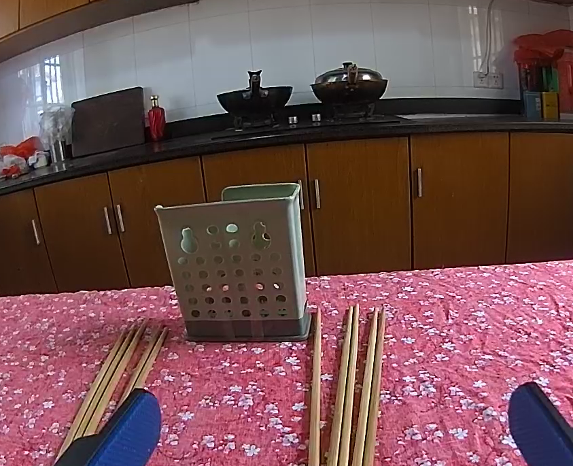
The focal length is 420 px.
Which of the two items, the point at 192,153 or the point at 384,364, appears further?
the point at 192,153

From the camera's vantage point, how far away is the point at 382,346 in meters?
0.373

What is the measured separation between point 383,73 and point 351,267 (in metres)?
1.000

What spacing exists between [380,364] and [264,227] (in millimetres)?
157

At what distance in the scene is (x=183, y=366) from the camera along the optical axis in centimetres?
38.1

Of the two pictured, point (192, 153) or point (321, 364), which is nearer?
point (321, 364)

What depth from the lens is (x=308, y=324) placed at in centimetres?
42.5

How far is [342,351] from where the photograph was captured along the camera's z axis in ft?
1.210

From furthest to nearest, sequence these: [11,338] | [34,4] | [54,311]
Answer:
[34,4]
[54,311]
[11,338]

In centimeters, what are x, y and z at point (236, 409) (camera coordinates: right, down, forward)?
(-4.2, 13.7, 30.9)

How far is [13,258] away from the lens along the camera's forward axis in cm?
162.4

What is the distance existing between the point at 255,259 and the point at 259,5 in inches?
73.48

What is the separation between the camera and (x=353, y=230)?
61.85 inches

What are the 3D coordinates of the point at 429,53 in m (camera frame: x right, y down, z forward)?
(0.689, -0.919, 1.892)

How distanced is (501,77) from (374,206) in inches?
44.82

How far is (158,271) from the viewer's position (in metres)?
1.625

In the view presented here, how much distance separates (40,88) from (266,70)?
50.72 inches

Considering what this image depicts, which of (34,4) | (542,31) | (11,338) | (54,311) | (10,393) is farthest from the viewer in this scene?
(542,31)

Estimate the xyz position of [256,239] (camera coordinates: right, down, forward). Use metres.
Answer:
(-0.027, 0.005, 0.377)

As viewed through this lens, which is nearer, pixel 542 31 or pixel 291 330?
pixel 291 330

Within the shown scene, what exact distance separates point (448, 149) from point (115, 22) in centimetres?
175.3

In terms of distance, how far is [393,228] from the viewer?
1564 millimetres

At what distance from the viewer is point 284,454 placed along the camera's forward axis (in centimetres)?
25.8
